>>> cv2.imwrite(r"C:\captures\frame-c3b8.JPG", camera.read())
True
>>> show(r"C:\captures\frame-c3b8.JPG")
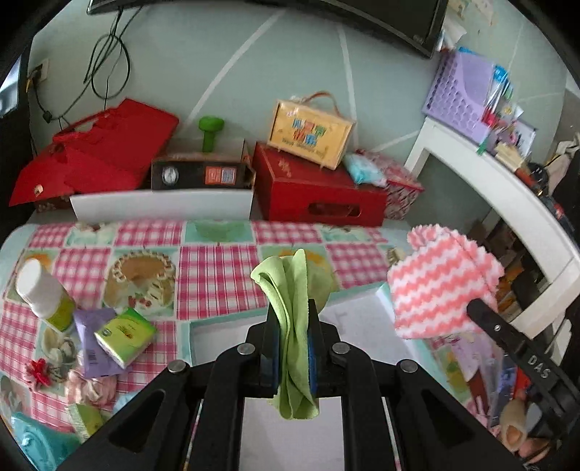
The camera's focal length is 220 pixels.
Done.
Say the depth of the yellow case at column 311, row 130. about 50 cm
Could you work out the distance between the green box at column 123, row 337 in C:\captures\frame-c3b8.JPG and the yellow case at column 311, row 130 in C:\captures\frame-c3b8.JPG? about 56 cm
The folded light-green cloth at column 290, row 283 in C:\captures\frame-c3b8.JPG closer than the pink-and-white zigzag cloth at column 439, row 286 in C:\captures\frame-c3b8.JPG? yes
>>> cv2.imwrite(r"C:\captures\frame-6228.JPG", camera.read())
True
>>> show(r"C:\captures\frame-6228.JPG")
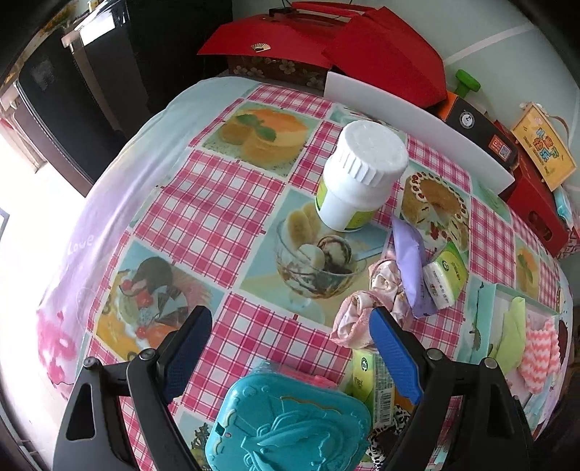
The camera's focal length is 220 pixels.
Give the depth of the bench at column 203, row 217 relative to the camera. about 21 cm
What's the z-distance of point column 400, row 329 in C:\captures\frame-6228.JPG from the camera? about 9 cm
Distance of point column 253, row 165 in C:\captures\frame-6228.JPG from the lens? about 23 cm
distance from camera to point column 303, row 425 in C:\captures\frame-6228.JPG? about 8 cm
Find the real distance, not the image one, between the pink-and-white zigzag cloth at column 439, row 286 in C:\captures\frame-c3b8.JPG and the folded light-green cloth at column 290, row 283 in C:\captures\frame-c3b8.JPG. about 14 cm
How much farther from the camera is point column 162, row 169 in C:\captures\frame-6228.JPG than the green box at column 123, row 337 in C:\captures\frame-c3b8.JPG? 5 cm
